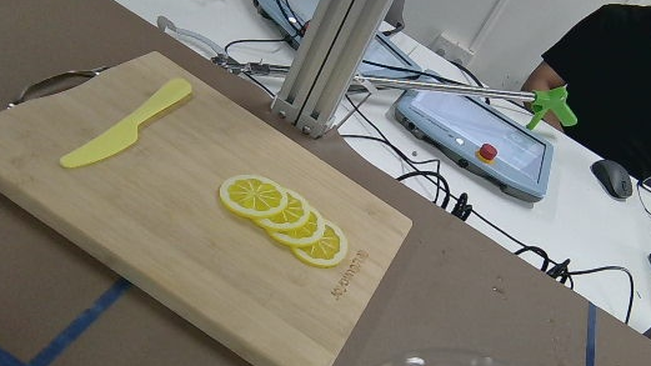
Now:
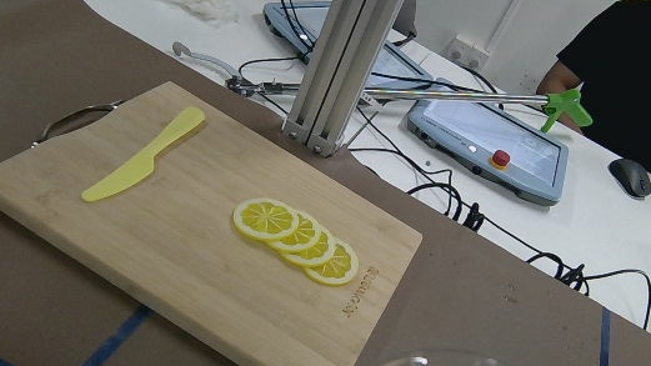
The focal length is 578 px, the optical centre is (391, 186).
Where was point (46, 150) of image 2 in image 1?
[24, 112]
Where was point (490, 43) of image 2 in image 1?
[474, 42]
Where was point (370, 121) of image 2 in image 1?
[357, 109]
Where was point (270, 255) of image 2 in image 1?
[257, 233]
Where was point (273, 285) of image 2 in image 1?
[259, 263]
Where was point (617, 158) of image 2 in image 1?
[599, 158]
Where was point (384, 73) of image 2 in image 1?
[372, 61]
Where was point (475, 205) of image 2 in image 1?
[463, 195]
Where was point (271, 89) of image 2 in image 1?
[258, 70]
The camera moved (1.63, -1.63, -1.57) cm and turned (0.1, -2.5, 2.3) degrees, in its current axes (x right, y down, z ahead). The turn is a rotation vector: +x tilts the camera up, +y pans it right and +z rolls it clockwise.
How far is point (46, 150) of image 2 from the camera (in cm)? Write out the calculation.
Match in image 1: (24, 112)
Lens distortion: small
With the camera's turn undone = (24, 112) rotated by (-0.1, 2.5, -2.3) degrees = (56, 129)
Parallax in y = 129 − 150 = -21 px
Pixels from centre = 129 − 186 = -57 px
Depth = (focal length × move down − pixels from centre × move ahead) ÷ parallax = (578 × (-1.63) − (-57) × (-1.57)) ÷ (-21) = (-942.14 − 89.49) ÷ (-21) = -1031.63 ÷ (-21) = 49.1 cm
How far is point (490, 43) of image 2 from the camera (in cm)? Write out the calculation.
Match in image 1: (474, 42)
Lens distortion: small
With the camera's turn undone = (474, 42) rotated by (-0.1, 2.5, -2.3) degrees = (494, 38)
Parallax in y = 38 − 43 = -5 px, too small to triangulate
Depth ≈ 249.6 cm
